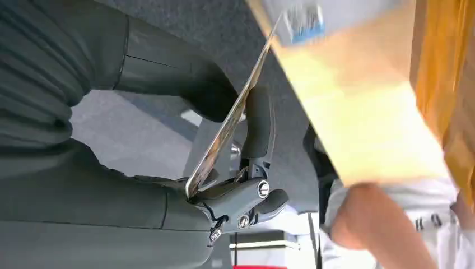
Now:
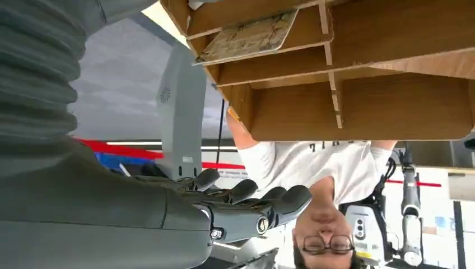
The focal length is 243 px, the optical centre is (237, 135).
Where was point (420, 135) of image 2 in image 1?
out of view
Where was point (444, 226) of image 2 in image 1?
out of view
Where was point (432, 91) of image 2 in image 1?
out of view
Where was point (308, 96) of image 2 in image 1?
out of view
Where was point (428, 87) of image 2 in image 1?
out of view
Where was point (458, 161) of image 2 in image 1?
out of view
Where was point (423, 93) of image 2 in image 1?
out of view
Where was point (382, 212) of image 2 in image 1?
out of view
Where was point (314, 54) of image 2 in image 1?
out of view
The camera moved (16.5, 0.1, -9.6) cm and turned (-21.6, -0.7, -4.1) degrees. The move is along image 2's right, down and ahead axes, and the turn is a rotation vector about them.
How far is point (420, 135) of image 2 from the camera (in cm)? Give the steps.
In image 1: out of view, so can't triangulate
Depth by eye ≈ 20.4 cm
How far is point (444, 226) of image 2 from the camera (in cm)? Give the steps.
In image 1: out of view, so can't triangulate
Depth by eye ≈ 413.8 cm
